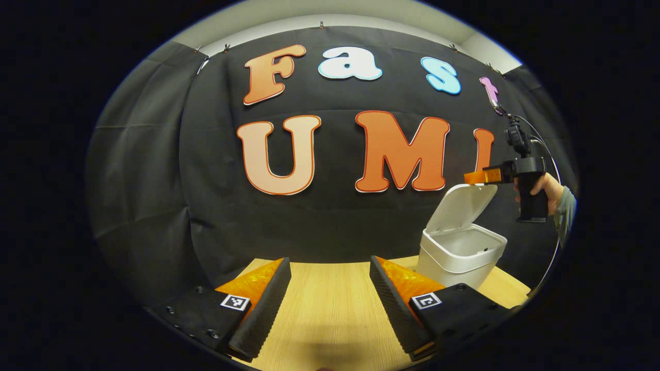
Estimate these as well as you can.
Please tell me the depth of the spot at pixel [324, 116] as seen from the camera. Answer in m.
0.500
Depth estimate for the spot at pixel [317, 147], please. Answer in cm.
52.5
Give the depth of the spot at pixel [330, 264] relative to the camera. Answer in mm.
670
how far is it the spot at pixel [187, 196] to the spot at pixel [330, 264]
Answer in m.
0.675
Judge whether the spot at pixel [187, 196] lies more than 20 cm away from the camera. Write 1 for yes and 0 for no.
1
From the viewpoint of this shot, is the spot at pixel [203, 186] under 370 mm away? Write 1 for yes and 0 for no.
0
